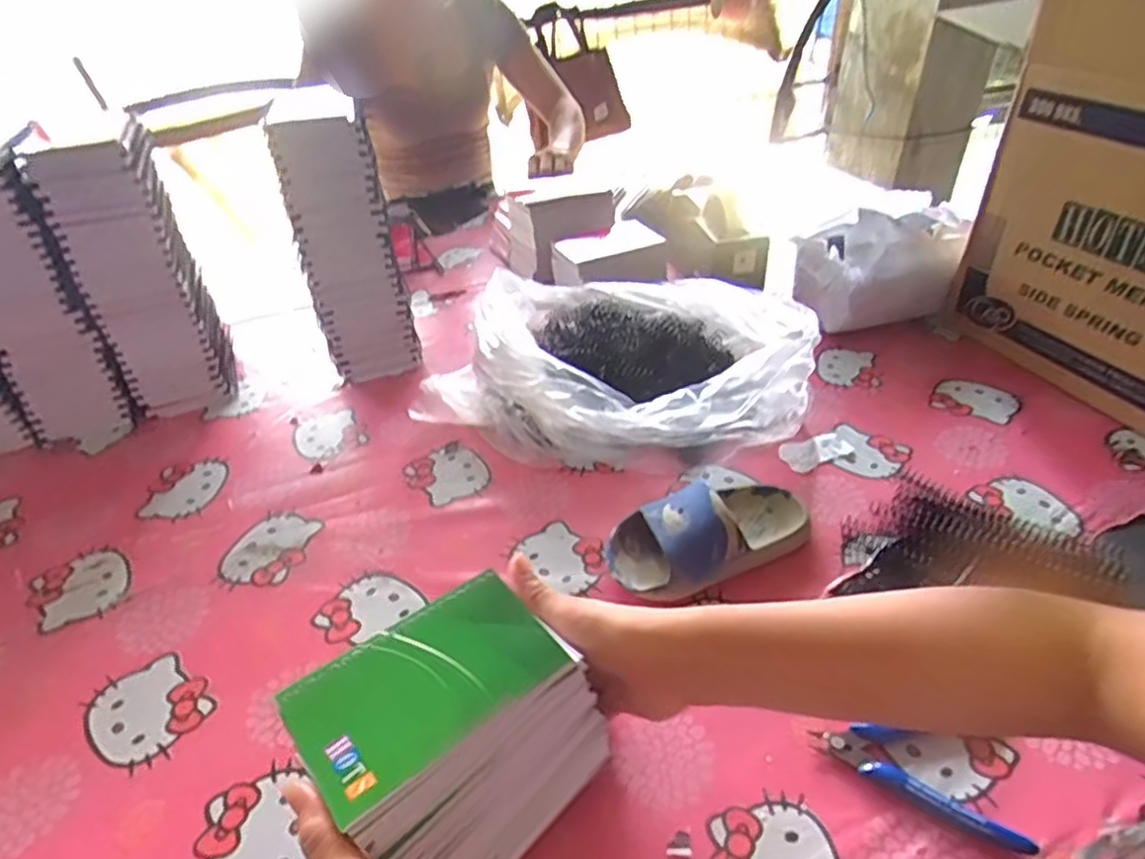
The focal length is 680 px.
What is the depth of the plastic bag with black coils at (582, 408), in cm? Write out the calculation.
Edges: (420, 385), (809, 403)
Actual span: about 41.1 cm
Apparent span = sqrt((809 - 420)^2 + (403 - 385)^2) = 389 px
Distance = focal length * actual span / apparent span = 680 * 41.1 / 389 = 71.8 cm
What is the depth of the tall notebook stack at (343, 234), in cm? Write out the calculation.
Edges: (303, 88), (382, 378)
Actual span: about 33.6 cm
Apparent span = sqrt((382 - 303)^2 + (378 - 88)^2) = 301 px
Distance = focal length * actual span / apparent span = 680 * 33.6 / 301 = 75.9 cm
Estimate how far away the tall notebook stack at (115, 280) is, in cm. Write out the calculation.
Edges: (72, 128), (197, 408)
Actual span: about 32.7 cm
Apparent span = sqrt((197 - 72)^2 + (408 - 128)^2) = 307 px
Distance = focal length * actual span / apparent span = 680 * 32.7 / 307 = 72.4 cm
